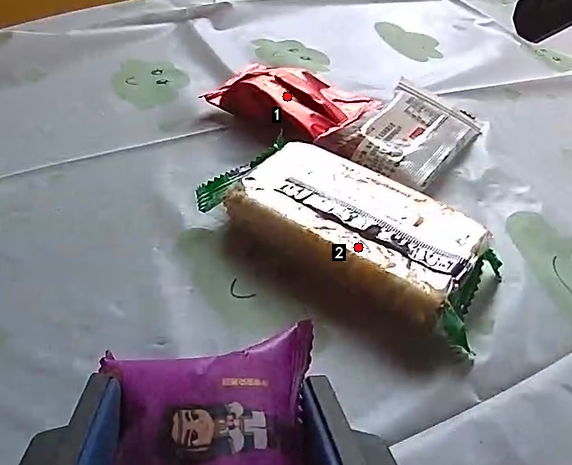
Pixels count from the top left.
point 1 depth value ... 0.238 m
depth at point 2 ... 0.162 m
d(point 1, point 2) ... 0.105 m
